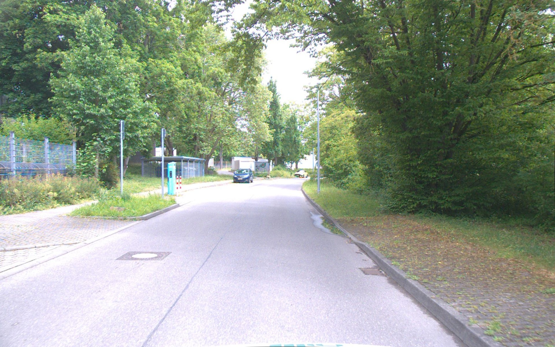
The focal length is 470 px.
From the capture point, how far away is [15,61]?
33.3 metres

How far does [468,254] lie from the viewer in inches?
306

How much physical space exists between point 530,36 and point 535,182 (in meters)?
5.67

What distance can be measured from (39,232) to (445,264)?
28.3 ft

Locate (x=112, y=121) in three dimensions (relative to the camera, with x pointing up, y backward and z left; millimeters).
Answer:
(2223, -22013, 8001)

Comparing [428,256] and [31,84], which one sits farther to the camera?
[31,84]

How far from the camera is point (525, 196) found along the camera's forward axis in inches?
560

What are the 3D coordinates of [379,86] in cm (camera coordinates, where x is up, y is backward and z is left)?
(242, -1414, -295)

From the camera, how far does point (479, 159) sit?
12.8 m

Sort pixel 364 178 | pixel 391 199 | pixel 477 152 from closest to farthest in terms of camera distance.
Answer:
pixel 477 152, pixel 391 199, pixel 364 178

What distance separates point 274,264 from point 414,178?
7.62 m

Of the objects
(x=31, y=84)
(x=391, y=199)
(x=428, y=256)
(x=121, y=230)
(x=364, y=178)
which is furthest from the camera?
(x=31, y=84)

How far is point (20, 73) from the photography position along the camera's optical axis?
3507cm

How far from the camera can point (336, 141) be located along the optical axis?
36712mm

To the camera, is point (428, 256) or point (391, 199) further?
point (391, 199)

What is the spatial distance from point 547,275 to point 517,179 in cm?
675

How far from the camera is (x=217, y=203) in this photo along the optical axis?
21.1m

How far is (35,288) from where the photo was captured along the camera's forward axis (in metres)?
5.89

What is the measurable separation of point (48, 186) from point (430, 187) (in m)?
12.5

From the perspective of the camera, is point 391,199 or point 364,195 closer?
point 391,199

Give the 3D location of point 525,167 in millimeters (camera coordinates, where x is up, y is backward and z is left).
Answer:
(90, -12879, -6731)

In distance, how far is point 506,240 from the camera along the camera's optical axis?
860 centimetres

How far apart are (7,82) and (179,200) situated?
21.6 m
